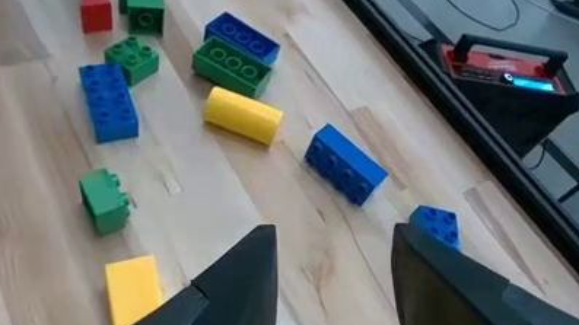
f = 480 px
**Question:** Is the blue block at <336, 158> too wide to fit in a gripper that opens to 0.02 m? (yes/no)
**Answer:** yes

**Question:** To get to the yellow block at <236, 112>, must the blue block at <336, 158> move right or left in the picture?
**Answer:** left

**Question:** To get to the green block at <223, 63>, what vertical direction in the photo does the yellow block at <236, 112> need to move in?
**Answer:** up

